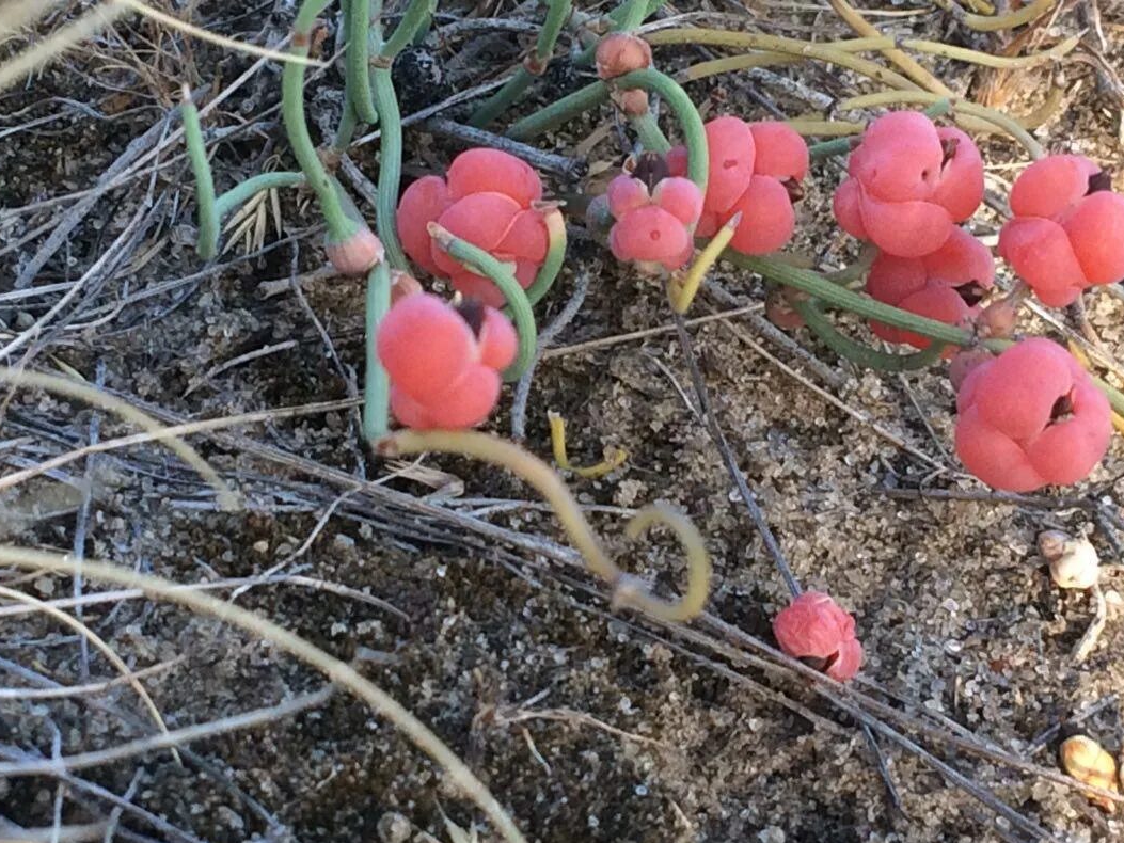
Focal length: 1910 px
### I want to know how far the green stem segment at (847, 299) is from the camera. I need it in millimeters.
Around 149 mm

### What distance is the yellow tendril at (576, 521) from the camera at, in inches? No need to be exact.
Around 5 in

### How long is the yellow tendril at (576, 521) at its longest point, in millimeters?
Around 23 mm

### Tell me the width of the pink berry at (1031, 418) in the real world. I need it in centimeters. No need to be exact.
Around 1 cm

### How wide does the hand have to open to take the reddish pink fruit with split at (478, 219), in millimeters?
Around 11 mm

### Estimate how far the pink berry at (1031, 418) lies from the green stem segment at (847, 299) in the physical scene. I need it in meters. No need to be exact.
Around 0.02 m

